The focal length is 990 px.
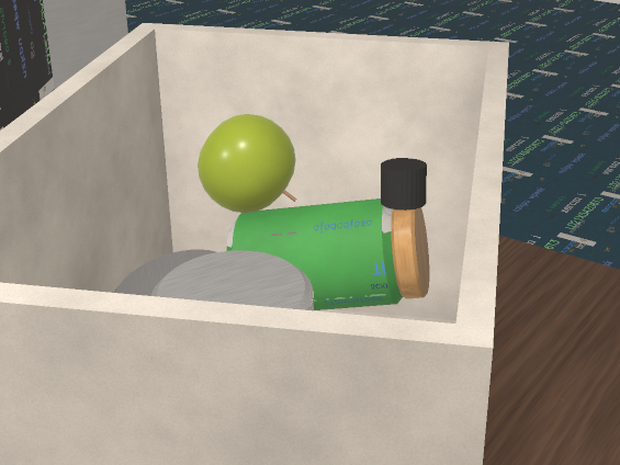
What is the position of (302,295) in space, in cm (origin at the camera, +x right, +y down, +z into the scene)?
(-0.4, 3.3, 51.0)

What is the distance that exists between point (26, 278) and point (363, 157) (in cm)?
27.1

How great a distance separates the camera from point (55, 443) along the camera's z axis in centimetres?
39.5

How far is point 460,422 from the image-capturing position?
0.353 metres

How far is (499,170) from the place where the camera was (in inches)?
18.63

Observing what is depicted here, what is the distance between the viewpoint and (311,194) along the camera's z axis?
0.735 metres

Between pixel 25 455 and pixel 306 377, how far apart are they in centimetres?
12.6

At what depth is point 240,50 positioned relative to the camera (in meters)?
0.695

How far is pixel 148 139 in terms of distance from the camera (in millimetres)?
706

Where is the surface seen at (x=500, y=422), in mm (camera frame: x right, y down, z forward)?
(127, 126, 650)

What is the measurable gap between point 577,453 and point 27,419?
369 mm

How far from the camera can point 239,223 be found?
2.126 feet

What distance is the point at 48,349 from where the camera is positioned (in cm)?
37.4

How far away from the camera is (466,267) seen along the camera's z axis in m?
0.388

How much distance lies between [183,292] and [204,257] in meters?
0.035

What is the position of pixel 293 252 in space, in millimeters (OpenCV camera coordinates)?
(-10, 13, 626)

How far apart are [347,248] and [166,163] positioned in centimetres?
19.4
